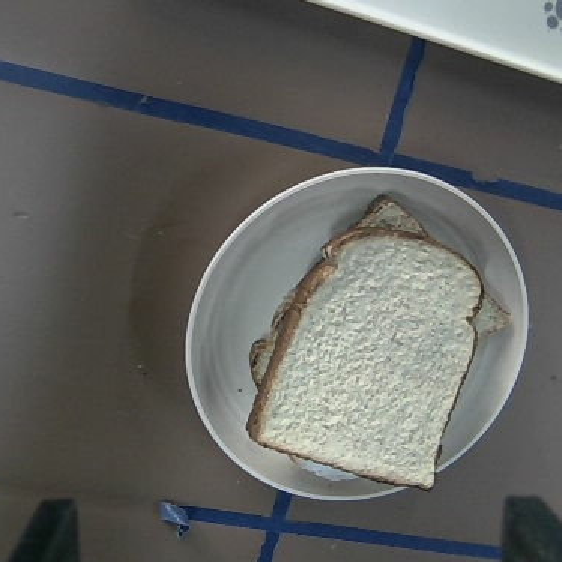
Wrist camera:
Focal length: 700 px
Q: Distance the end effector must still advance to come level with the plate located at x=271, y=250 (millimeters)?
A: 241 millimeters
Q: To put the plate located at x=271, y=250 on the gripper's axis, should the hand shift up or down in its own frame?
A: up
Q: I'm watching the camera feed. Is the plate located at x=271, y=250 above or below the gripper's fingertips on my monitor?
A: above
